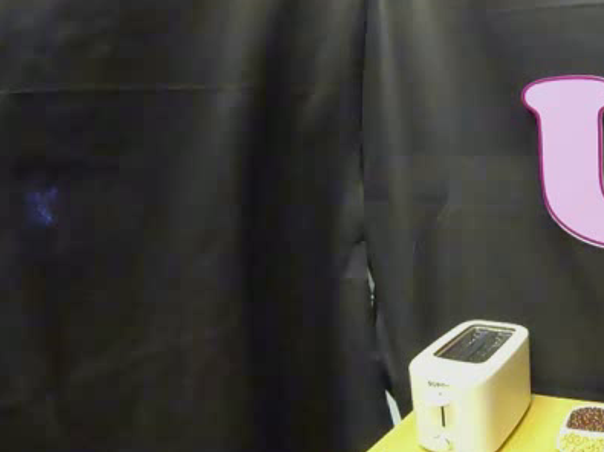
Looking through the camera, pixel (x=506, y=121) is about 28 inches away.
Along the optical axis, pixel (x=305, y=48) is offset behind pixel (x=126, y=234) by 8 inches.
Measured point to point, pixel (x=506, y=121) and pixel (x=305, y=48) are 15 inches apart.
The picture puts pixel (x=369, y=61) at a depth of 36 inches.
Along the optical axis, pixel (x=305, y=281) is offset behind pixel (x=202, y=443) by 7 inches.
